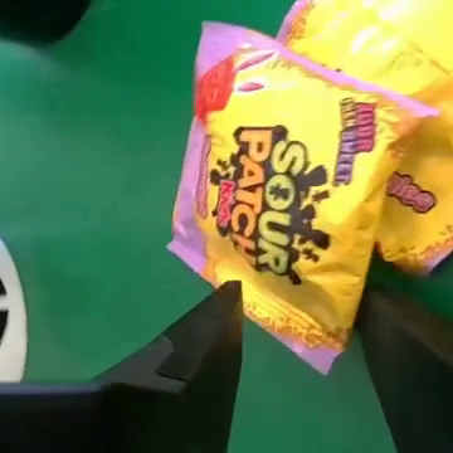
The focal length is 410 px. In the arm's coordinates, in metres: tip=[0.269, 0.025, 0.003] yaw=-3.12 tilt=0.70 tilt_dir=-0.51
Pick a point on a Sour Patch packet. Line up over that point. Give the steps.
Sour Patch packet: at (281, 195)
Spot straight below the gripper: (309, 296)
Gap right in the image ≈ -0.002 m
Gap up in the image ≈ 0.027 m
Image right, in the arm's axes = (cos(yaw), sin(yaw)) = (cos(-3.12), sin(-3.12)) = (-1.000, -0.022)
Image up, in the arm's axes = (-sin(yaw), cos(yaw)) = (0.022, -1.000)
Move = gap right * image right + gap up * image up = -0.002 * (-1.000, -0.022) + 0.027 * (0.022, -1.000) = (0.003, -0.027) m
Target = tip + move = (0.269, 0.025) + (0.003, -0.027) = (0.272, -0.002) m
Distance to move = sqrt(0.003^2 + (-0.027)^2) = 0.027 m
Lined up before the move (within 0.02 m)? 0.027 >= 0.02, so no
